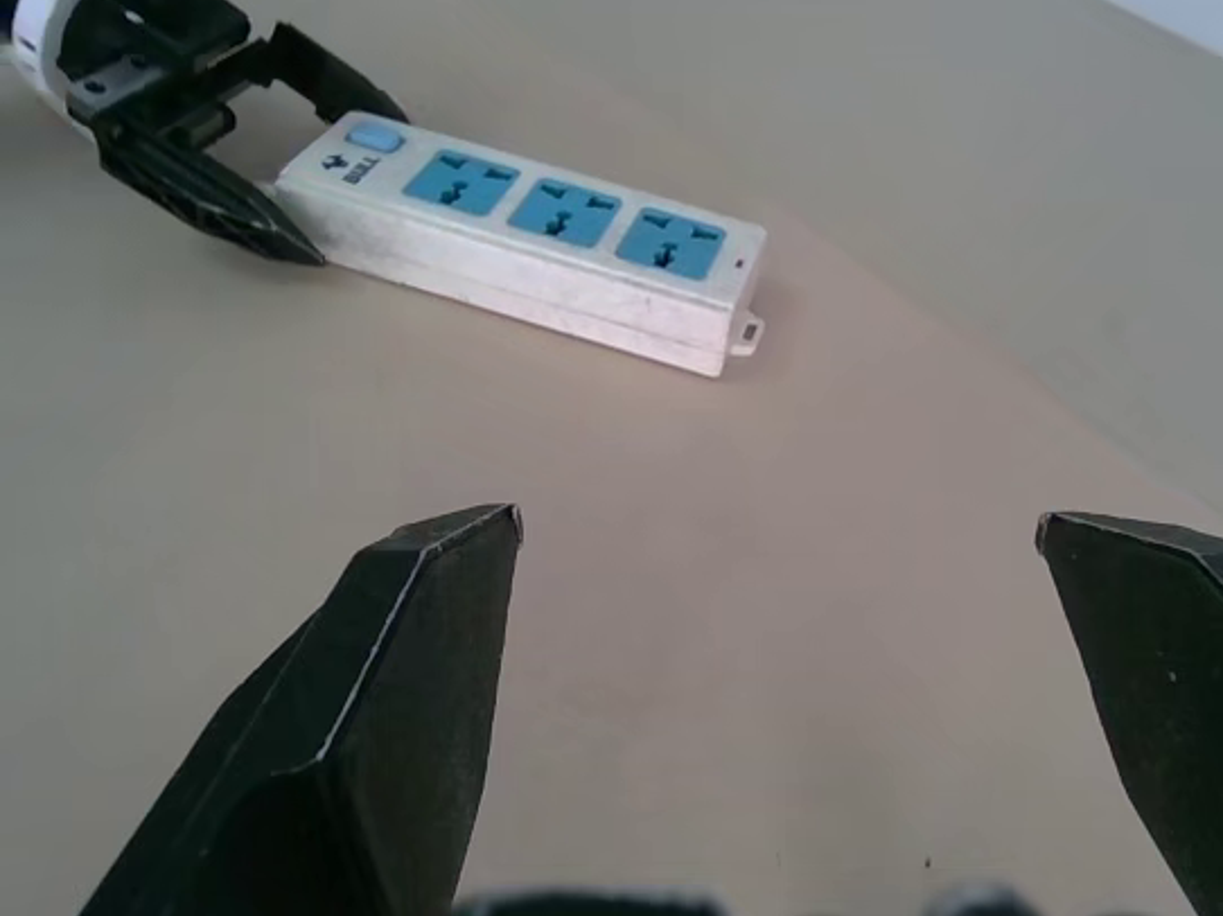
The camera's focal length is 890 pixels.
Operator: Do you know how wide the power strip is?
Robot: It measures about 6.1 cm.
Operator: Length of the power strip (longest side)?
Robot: It comes to about 17.3 cm.
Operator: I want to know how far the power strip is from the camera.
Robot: Roughly 31.7 cm from the viewpoint.
